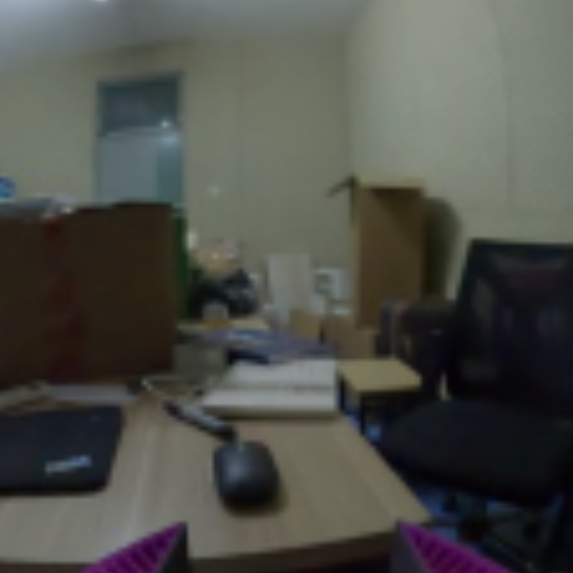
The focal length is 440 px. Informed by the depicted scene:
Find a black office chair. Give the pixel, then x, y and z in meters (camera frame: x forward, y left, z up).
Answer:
(509, 362), at (1.260, -0.705, -0.216)

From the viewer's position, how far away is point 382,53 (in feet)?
9.891

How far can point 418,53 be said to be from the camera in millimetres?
2423

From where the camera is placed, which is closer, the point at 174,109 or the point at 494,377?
the point at 494,377

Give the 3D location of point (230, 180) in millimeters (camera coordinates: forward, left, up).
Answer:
(3954, 498, 983)

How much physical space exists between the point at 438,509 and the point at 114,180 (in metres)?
3.714

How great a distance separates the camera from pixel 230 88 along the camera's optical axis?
12.786ft

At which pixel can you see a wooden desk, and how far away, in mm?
[93, 529], 297 mm

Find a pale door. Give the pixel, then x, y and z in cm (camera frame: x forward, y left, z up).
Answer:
(139, 144), at (383.1, 133.9, 136.1)

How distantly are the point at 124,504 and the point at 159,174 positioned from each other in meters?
3.876

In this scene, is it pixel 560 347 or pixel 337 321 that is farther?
pixel 337 321

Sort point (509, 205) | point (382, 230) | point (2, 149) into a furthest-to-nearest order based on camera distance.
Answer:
point (2, 149) → point (382, 230) → point (509, 205)

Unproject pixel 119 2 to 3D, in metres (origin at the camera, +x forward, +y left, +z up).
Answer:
(2.903, 1.337, 2.441)

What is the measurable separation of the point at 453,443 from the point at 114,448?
81.8 cm

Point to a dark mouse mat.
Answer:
[22, 448]

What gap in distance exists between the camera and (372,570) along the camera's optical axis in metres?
0.304

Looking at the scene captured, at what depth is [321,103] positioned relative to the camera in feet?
13.136

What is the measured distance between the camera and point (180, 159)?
3.888 m

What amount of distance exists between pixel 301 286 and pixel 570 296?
2.699 m

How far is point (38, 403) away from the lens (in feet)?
2.021

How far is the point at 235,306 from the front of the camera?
4.569 feet
